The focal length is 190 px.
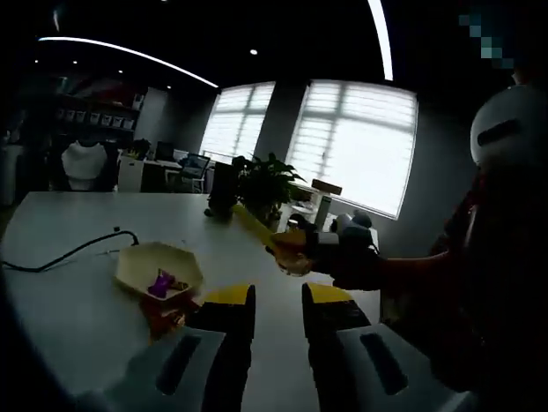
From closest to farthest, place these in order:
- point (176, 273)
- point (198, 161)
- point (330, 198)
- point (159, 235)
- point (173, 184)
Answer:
point (176, 273), point (159, 235), point (330, 198), point (173, 184), point (198, 161)

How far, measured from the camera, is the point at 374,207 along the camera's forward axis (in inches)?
81.24

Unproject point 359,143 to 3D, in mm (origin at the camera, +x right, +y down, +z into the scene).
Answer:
(1103, -813, 2129)

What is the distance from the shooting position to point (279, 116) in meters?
2.69

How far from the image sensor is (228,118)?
340.7cm

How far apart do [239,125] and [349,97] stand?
2.05 meters

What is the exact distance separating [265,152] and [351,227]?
2.71 meters

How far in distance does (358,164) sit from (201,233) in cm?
211.8

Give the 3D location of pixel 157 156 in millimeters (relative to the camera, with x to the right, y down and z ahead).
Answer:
(-1956, -809, 2566)

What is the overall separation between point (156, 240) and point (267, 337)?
427 millimetres

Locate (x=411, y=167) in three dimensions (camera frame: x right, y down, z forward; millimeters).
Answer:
(1659, -465, 1759)

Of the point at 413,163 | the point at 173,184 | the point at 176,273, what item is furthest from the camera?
the point at 173,184

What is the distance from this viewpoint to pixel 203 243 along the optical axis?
0.58 m

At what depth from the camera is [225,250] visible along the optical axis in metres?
0.58

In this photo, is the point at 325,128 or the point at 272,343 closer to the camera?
the point at 272,343

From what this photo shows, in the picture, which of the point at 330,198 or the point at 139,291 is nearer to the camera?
the point at 139,291

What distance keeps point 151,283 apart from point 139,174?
8.384ft

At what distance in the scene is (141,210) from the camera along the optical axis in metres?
0.65

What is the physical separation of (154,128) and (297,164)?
12.640ft

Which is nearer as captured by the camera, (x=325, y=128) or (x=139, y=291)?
(x=139, y=291)

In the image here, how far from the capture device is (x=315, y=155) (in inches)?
96.91

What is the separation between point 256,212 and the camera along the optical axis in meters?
0.87

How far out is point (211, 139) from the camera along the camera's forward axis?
3666mm
